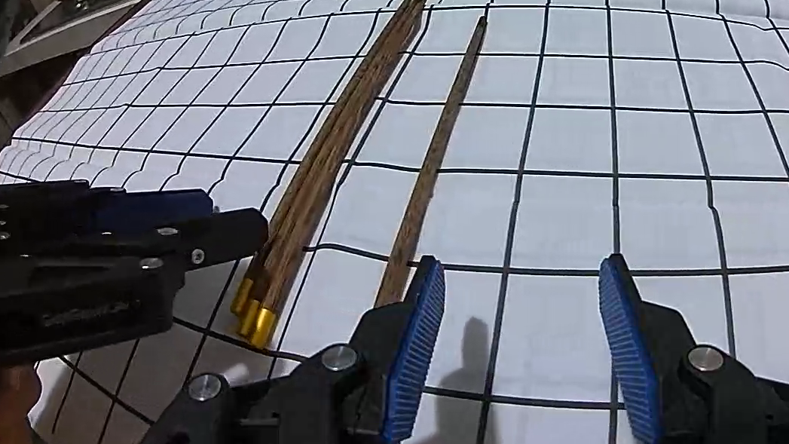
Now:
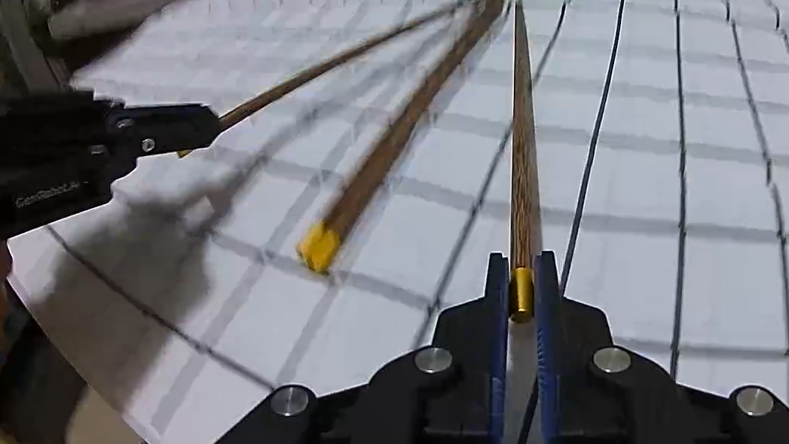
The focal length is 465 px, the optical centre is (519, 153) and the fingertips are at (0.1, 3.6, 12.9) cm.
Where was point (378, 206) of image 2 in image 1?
[304, 263]
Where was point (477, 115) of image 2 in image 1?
[398, 153]
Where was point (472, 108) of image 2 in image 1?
[393, 144]
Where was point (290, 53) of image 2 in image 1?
[213, 92]
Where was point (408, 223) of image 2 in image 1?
[336, 279]
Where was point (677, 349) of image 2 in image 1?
[616, 404]
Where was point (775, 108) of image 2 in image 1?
[716, 114]
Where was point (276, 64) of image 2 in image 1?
[199, 106]
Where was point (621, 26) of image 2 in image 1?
[547, 30]
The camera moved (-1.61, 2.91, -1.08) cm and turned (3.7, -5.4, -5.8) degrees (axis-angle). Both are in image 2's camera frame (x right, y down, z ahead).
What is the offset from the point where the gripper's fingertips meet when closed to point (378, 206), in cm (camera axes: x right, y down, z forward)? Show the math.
Same point in image 1: (304, 263)
Lens distortion: too large to triangulate
Depth by eye ≈ 18.5 cm
Right of the camera ≈ -5.8 cm
Down from the camera ≈ 2.2 cm
Offset = (right, down, depth) - fingertips = (-5.8, 2.2, 18.5) - (0.1, 3.6, 12.9) = (-5.9, -1.4, 5.6) cm
Between the fingers? no
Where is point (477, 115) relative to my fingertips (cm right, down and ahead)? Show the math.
Same point in image 1: (398, 153)
Lens distortion: small
With the camera's turn undone = (398, 153) rotated by (-3.7, 5.4, 5.8) degrees = (443, 173)
Parallax in y = 173 - 115 = 58 px
Pixels from centre = 173 - 153 = 20 px
Depth = (focal length * move down - pixels from centre * move ahead) / parallax = (465 * 2.91 - 20 * (-1.08)) / 58 = (1353.15 - (-21.6)) / 58 = 1374.75 / 58 = 23.7 cm
Right of the camera = (x - centre x) * depth / focal length = (477 - 519) * 23.7 / 465 = -2.1 cm
Down from the camera = (y - centre y) * depth / focal length = (115 - 153) * 23.7 / 465 = -1.9 cm
Offset = (right, down, depth) - fingertips = (-2.1, -1.9, 23.7) - (0.1, 3.6, 12.9) = (-2.2, -5.5, 10.8) cm
Between the fingers? no
